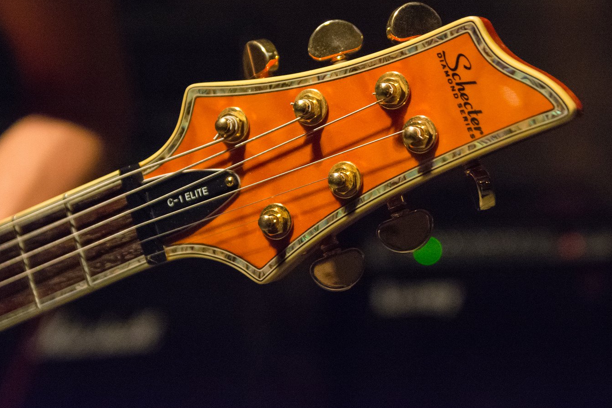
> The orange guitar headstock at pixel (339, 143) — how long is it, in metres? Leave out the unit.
0.191
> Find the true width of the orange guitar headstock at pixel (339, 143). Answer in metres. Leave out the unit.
0.101
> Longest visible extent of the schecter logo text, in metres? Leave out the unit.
0.037
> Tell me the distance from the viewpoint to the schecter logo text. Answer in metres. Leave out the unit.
0.335
